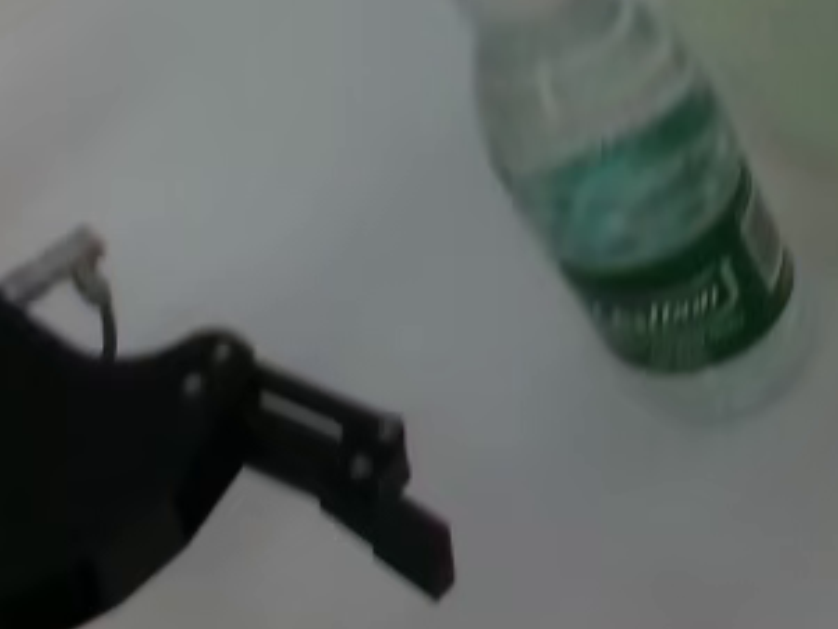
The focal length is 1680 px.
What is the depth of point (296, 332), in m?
0.556
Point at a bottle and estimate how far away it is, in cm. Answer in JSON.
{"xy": [616, 157], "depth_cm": 39.9}
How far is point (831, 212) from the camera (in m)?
0.517
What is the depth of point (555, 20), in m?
0.376
